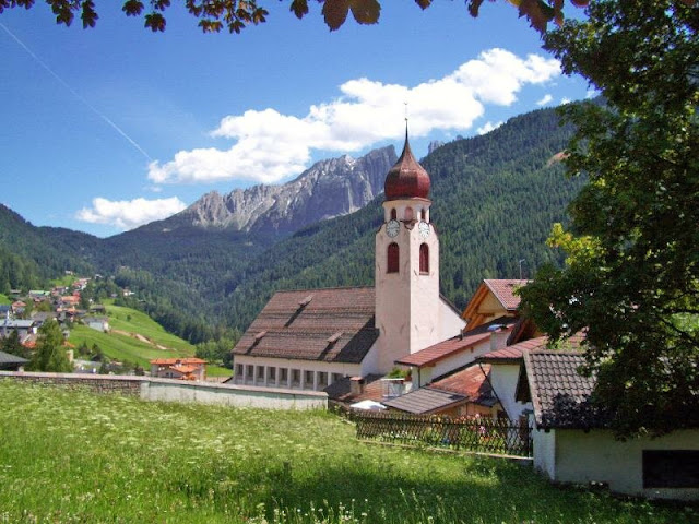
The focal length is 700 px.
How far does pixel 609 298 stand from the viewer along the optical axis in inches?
394

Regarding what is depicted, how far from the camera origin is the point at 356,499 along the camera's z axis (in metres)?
8.16

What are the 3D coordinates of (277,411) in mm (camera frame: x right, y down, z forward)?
(-2496, 5202, 24406)

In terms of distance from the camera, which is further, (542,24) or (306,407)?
(306,407)

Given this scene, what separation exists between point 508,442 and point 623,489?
331 centimetres

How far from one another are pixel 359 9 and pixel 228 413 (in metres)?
18.4

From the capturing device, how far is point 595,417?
1410 centimetres

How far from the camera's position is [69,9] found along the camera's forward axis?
6207 millimetres

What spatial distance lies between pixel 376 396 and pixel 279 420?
55.3 feet

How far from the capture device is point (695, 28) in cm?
1060

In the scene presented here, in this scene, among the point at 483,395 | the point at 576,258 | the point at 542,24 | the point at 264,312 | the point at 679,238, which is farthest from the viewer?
the point at 264,312

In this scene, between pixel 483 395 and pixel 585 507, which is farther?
pixel 483 395

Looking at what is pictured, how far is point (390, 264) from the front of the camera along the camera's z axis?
146 ft

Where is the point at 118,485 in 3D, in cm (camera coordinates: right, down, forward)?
(-250, 242, 757)

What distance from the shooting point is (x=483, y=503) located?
8.49 meters

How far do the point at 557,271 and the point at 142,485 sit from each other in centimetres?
681

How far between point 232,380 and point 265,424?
38.0m

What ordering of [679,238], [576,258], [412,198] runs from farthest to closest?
[412,198] → [576,258] → [679,238]

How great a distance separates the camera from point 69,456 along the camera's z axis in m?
8.91

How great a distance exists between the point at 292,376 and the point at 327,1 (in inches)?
1842

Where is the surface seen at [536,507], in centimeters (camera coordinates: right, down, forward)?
(248, 325, 927)

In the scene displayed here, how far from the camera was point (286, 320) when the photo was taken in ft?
177
